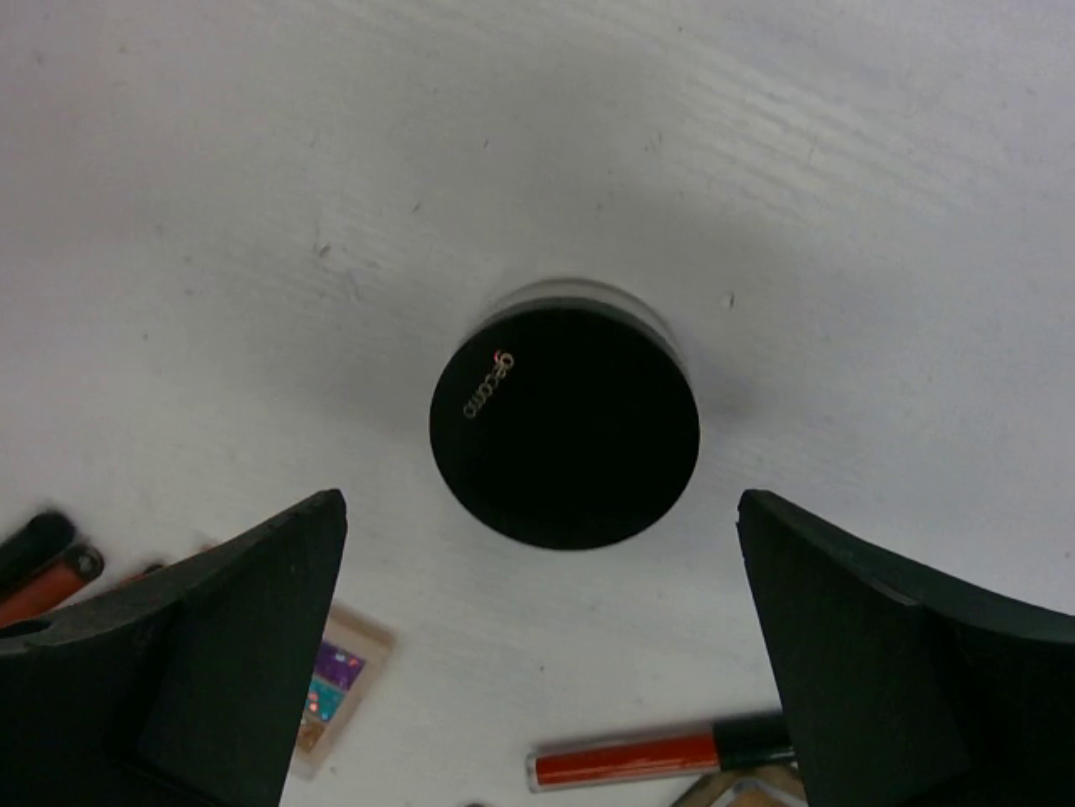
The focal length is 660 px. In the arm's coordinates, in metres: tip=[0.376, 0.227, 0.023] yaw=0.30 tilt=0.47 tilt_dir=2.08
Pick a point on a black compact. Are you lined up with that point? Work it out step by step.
Black compact: at (563, 426)
Spot straight below the gripper: (541, 492)
Offset right in the picture ≈ 0.005 m
Offset up in the picture ≈ 0.017 m
Picture right, in the arm's axes = (cos(yaw), sin(yaw)) = (cos(0.30), sin(0.30)) = (0.955, 0.296)
Picture up, in the arm's axes = (-sin(yaw), cos(yaw)) = (-0.296, 0.955)
Move = offset right × picture right + offset up × picture up = 0.005 × (0.955, 0.296) + 0.017 × (-0.296, 0.955) = (0.000, 0.018) m
Target = tip + move = (0.376, 0.227) + (0.000, 0.018) = (0.376, 0.245) m
Distance to move = √(0.000² + 0.018²) = 0.018 m
Lined up (within 0.02 m)? 0.018 < 0.02, so yes
